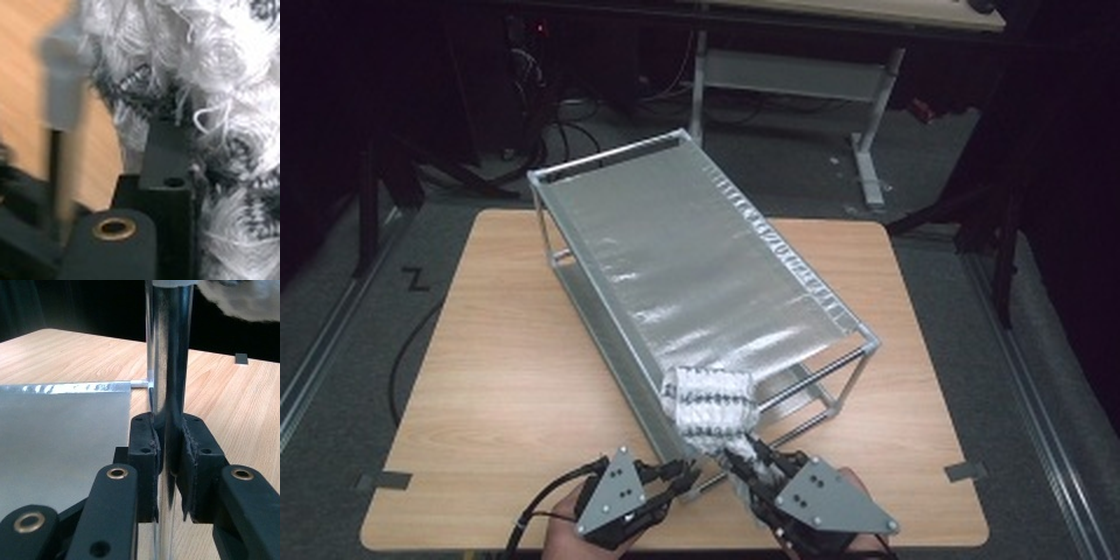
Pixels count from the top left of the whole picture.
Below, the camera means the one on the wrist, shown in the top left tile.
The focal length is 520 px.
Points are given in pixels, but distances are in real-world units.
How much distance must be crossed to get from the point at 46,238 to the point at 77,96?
0.057 metres

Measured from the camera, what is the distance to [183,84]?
0.091 meters

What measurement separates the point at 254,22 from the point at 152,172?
30 millimetres

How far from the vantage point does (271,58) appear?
0.273ft

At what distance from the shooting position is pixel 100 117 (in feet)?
1.366

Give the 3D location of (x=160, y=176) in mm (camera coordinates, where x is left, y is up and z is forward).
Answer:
(-3, -6, 79)

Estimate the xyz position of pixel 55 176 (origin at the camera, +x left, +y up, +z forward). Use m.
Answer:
(0.023, -0.010, 0.151)

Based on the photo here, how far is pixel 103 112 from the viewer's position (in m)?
0.420

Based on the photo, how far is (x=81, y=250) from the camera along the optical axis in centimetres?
6.7

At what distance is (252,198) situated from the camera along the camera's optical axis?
3.23 inches

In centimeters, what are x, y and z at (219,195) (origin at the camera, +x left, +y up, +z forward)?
(-1.3, -0.9, 8.5)

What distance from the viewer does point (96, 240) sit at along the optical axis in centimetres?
6.9

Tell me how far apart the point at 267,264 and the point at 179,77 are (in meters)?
0.035

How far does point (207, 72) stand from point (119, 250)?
1.34 inches

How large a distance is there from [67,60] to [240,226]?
47 millimetres

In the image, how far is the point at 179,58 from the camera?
90 mm

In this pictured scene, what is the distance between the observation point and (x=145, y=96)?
0.314 ft
